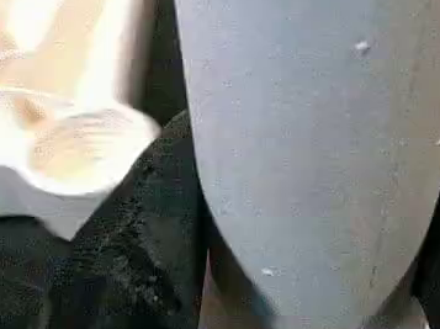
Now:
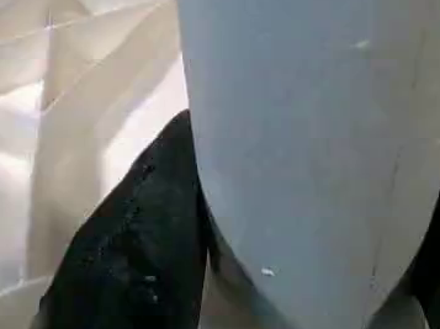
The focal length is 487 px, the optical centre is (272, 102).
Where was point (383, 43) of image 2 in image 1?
moved
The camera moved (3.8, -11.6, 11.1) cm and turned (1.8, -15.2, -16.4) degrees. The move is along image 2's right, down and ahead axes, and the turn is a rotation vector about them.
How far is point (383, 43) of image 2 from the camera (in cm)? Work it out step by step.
Same point in image 1: it moved, so can't triangulate
Depth by eye ≈ 5.2 cm
